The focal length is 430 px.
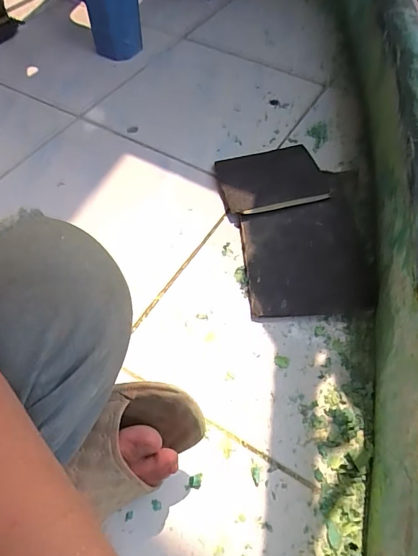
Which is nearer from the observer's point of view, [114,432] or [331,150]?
[114,432]

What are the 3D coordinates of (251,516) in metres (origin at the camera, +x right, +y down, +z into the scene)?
(0.036, 0.204, 0.363)

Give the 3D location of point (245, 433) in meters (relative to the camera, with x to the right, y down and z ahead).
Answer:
(0.034, 0.147, 0.403)

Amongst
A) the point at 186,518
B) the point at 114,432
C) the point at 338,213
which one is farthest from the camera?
the point at 338,213

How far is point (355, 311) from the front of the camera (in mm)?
477

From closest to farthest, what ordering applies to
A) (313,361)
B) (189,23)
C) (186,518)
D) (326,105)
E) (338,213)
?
(186,518) < (313,361) < (338,213) < (326,105) < (189,23)

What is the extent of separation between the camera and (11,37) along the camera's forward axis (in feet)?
2.709

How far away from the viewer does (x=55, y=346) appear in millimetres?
242

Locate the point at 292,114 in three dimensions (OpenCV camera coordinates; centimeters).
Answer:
(14.1, -27.7, 72.1)

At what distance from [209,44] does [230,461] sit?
0.771 metres

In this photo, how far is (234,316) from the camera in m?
0.479

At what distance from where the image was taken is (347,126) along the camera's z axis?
2.238 ft

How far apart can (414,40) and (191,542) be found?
0.696m

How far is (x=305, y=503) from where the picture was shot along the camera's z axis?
37.1 cm

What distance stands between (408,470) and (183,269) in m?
0.309

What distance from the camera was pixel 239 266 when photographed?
20.56 inches

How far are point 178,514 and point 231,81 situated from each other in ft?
2.237

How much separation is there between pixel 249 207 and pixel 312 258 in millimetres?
110

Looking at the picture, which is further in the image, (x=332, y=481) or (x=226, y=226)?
(x=226, y=226)

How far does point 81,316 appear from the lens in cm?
24.8

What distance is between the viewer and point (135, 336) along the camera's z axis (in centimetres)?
46.4

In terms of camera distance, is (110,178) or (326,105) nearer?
(110,178)

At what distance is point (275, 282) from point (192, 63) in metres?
0.506
